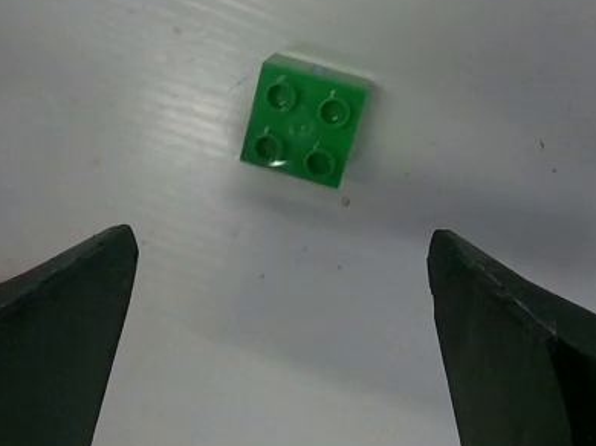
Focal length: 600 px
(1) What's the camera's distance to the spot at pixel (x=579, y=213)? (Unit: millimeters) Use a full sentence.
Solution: The spot at pixel (x=579, y=213) appears at a camera distance of 190 mm.
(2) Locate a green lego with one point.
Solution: (x=307, y=122)
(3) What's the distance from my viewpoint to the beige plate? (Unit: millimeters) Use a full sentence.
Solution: I can't tell, because I don't see any beige plate.
